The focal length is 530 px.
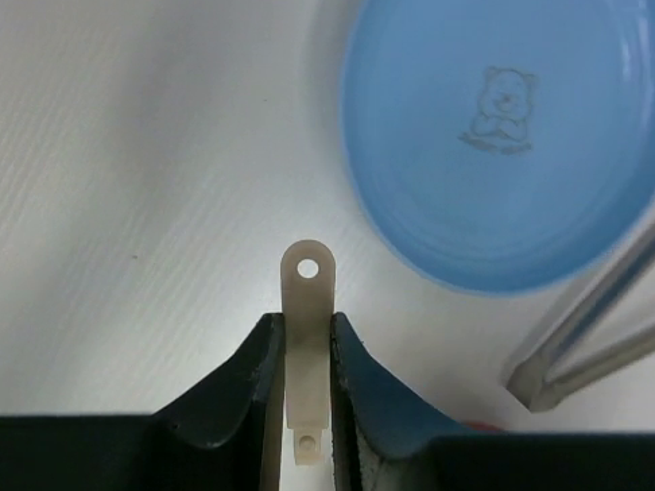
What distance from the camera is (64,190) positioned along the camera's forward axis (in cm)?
23.8

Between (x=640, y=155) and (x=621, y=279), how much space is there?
8.0cm

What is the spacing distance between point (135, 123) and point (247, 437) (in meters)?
0.206

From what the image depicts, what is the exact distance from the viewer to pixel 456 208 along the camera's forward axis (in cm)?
29.3

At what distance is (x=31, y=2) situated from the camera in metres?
0.218

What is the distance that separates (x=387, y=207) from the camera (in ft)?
0.906

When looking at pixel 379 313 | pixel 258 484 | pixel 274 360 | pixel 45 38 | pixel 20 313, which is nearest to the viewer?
pixel 258 484

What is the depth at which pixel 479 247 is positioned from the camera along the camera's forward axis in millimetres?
300

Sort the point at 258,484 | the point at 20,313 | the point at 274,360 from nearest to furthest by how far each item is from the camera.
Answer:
the point at 258,484, the point at 274,360, the point at 20,313

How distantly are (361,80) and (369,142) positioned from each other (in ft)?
0.099

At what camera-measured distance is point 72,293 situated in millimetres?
250

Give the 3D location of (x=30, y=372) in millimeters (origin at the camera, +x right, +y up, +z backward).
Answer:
(-149, -64, -253)

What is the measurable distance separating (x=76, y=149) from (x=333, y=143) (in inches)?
4.85

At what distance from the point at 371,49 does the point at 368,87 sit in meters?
0.017

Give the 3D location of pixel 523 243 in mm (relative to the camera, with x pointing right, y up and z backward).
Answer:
(112, 1, -308)

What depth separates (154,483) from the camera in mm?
38

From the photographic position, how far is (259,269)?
0.274 m

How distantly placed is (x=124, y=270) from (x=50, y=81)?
92 mm

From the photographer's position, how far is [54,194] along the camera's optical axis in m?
0.238

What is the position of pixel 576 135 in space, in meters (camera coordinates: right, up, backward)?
(0.140, 0.062, -0.303)

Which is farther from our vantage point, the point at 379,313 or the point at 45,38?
the point at 379,313

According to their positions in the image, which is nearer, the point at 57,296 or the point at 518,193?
the point at 57,296

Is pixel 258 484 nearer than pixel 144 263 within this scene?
Yes
